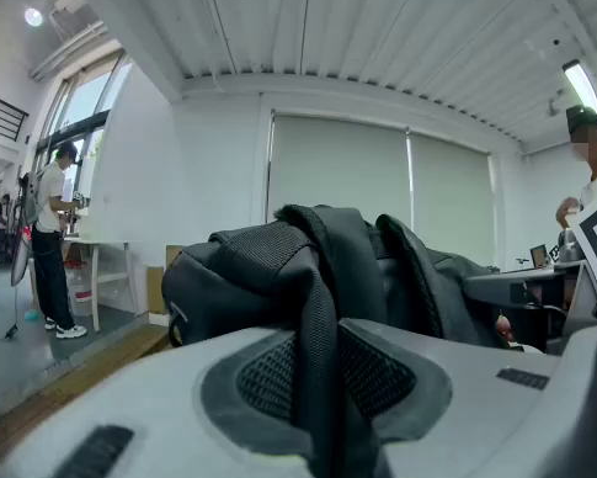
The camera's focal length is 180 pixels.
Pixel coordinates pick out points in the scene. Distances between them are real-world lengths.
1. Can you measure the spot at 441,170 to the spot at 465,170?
About 0.55 m.
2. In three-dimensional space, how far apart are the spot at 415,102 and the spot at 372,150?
Approximately 0.90 m.
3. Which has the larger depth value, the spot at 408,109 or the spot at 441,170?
The spot at 441,170 is the more distant one.
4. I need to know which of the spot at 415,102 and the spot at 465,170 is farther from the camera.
Probably the spot at 465,170.
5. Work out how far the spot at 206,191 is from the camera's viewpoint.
Somewhere near 1.79 m.
